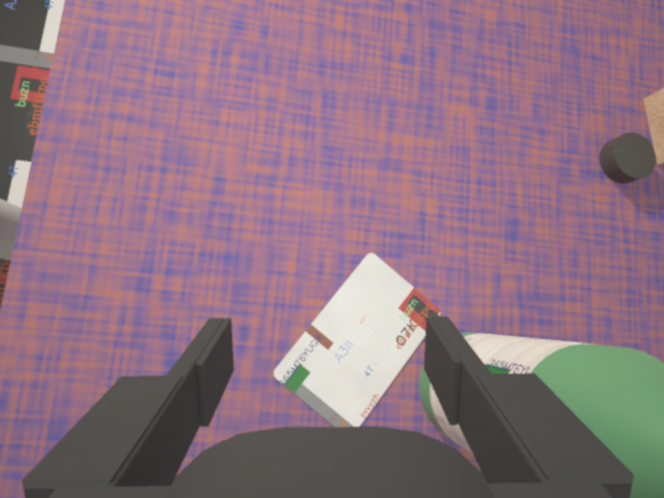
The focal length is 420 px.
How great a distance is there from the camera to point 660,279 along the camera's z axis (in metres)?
0.265

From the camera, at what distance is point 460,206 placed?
9.85 inches

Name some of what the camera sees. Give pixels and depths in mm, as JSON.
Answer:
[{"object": "bottle", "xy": [590, 389], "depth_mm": 126}, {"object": "cap", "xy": [628, 158], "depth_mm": 261}, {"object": "card", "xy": [357, 343], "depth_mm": 227}]

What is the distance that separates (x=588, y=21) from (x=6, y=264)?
0.928m

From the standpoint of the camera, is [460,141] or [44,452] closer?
[44,452]

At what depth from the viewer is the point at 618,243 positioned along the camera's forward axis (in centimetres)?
26.4

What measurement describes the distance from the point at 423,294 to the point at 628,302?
133 mm

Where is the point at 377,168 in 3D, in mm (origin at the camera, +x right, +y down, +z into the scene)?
(27, -47, 245)

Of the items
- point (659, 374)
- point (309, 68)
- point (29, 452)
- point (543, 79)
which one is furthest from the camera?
point (543, 79)

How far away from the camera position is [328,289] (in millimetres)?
230

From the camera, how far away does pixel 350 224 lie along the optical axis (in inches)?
9.36

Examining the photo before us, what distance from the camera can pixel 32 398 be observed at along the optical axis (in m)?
0.200

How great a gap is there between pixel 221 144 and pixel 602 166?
24.0 centimetres

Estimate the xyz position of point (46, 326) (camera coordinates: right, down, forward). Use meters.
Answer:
(-0.141, 0.038, 0.205)

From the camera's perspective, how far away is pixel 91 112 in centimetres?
22.4

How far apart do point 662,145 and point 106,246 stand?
1.131 ft

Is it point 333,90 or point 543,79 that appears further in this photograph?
point 543,79

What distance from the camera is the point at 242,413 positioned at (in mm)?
214
